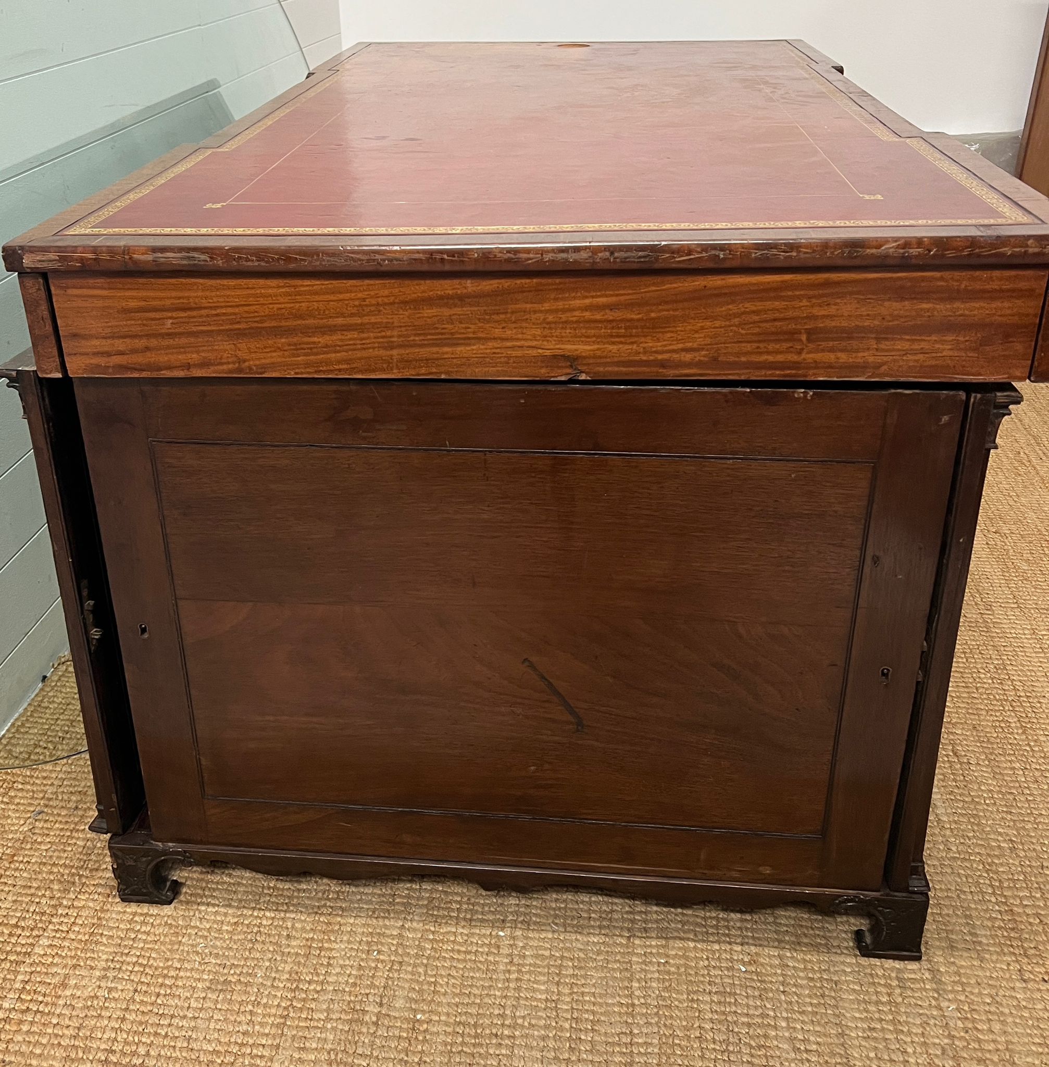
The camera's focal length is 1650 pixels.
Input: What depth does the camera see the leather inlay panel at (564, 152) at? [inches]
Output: I'd estimate 69.4 in.
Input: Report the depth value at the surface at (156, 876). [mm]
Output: The surface at (156, 876) sits about 1757 mm away.
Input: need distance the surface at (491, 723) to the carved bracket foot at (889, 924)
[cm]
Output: They're about 45.5 cm apart.
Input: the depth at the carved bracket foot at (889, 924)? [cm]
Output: Maybe 167.6 cm.
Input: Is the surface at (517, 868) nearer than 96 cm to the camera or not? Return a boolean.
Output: false
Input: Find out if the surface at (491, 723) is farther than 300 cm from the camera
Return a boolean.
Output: false
